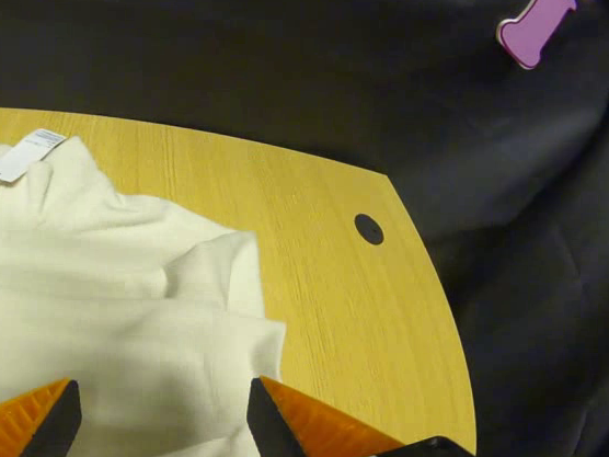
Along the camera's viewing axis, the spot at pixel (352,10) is 34.0 centimetres out.
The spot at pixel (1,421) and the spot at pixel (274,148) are 47.2 centimetres apart.
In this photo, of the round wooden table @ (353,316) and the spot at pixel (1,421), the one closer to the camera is the spot at pixel (1,421).
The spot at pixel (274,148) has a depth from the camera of 48.8 centimetres.
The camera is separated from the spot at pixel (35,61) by 24.9 centimetres.
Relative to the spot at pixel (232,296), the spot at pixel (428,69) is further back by 14.0 centimetres.
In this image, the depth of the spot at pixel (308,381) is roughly 27.7 centimetres.
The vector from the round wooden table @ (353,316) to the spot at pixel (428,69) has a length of 36.9 centimetres.
